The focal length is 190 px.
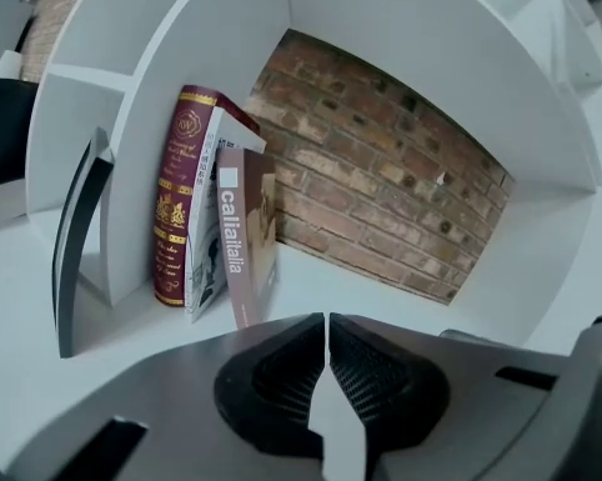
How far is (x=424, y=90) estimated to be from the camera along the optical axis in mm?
264

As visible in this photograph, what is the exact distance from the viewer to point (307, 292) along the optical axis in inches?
16.10

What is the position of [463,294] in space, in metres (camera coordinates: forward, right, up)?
(0.425, 0.461, -0.169)

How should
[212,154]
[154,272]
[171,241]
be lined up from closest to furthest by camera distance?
1. [212,154]
2. [171,241]
3. [154,272]

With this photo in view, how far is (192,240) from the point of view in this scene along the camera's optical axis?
19.5cm

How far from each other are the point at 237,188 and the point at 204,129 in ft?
0.231

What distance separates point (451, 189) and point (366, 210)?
255 mm

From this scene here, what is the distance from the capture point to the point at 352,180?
417mm

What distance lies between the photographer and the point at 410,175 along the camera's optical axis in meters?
0.403

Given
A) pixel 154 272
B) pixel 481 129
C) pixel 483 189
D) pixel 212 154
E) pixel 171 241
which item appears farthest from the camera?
pixel 483 189

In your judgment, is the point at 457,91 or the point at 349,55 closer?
the point at 457,91

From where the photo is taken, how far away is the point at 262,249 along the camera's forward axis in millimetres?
285

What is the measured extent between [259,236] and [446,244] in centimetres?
52.1

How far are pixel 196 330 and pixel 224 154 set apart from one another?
0.227m

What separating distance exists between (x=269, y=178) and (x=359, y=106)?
0.926ft

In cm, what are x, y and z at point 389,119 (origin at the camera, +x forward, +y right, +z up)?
(36.0, 20.4, 28.5)

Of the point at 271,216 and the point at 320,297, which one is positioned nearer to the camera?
the point at 271,216

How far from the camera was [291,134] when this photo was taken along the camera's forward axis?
0.389m

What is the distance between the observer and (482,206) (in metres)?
0.413

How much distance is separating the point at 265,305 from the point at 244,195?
0.610 feet

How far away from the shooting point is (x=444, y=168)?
0.388 metres

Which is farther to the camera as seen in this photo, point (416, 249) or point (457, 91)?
point (416, 249)

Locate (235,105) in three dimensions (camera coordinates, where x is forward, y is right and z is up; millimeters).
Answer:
(189, -83, 159)
